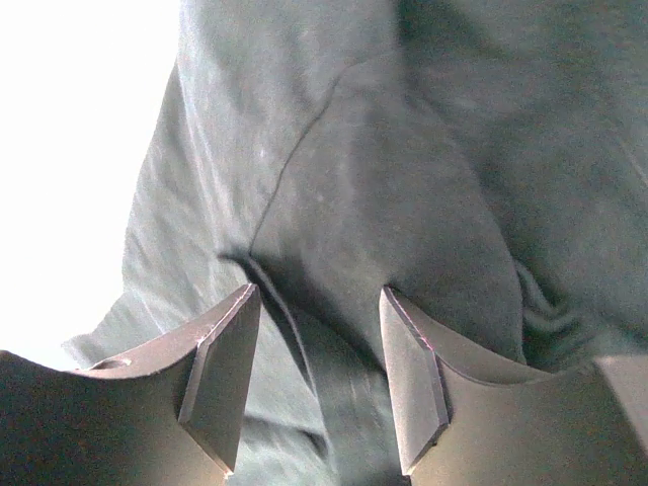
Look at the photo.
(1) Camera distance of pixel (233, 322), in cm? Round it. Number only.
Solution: 11
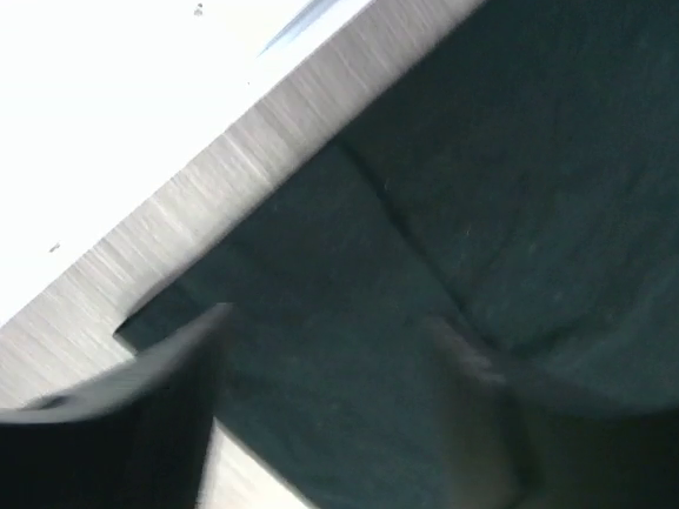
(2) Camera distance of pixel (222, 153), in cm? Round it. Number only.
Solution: 20
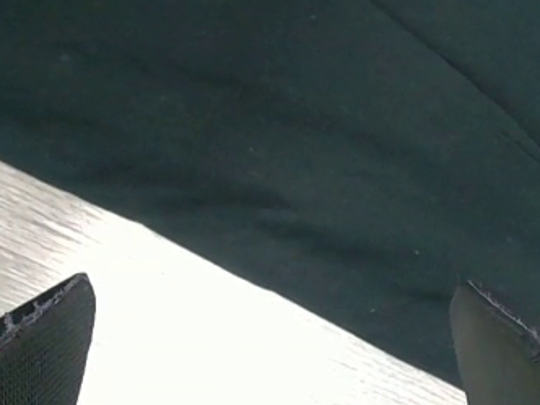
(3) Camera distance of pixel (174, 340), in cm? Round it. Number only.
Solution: 28
